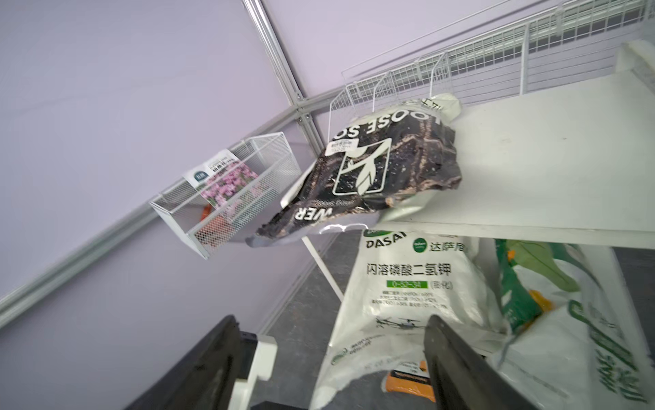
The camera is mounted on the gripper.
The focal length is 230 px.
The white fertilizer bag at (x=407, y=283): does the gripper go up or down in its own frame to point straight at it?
down
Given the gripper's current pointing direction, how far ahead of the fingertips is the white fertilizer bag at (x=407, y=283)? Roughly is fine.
15 cm
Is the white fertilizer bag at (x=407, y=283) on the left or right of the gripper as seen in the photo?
right
